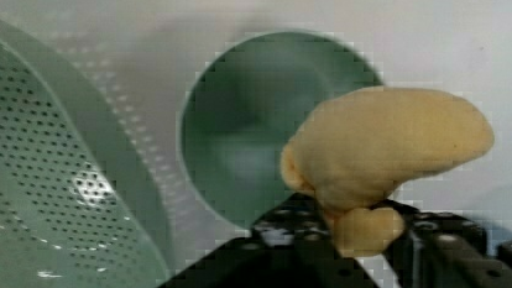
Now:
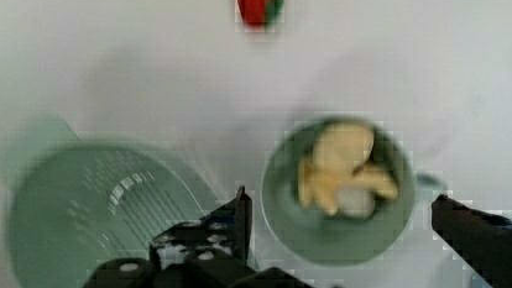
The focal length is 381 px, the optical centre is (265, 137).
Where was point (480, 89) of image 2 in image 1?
out of view
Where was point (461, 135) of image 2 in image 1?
out of view
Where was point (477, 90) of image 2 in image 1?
out of view
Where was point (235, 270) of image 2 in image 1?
on the gripper
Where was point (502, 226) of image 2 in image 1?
on the gripper
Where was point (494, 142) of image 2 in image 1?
out of view
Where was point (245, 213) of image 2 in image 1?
on the gripper
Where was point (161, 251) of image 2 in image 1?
on the gripper
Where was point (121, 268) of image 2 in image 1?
on the gripper
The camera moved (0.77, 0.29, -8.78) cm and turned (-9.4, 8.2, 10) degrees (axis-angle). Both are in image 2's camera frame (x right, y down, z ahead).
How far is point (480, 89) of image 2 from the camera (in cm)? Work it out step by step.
Match in image 1: out of view, so can't triangulate
Depth ≈ 37.9 cm
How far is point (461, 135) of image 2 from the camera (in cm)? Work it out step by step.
Match in image 1: out of view, so can't triangulate
Depth ≈ 37.4 cm
